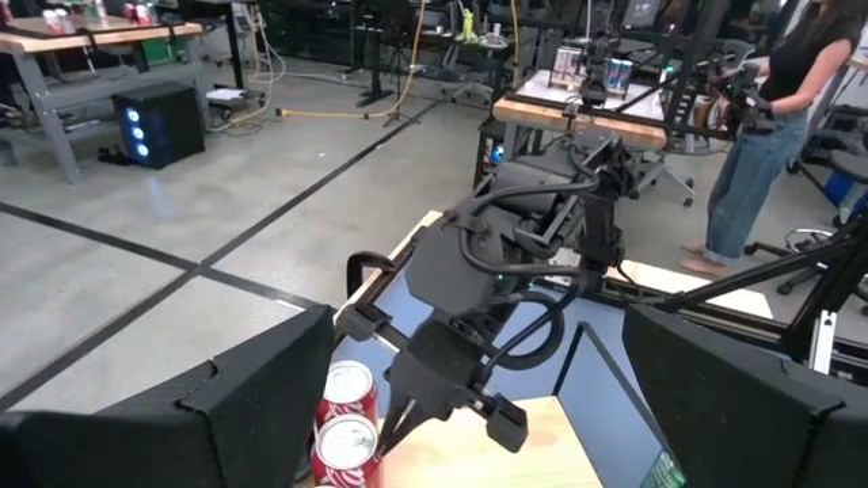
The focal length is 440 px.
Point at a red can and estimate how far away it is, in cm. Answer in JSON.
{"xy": [345, 461], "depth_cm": 37.5}
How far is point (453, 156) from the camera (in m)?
3.701
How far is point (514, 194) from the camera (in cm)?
32.3
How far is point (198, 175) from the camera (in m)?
2.964
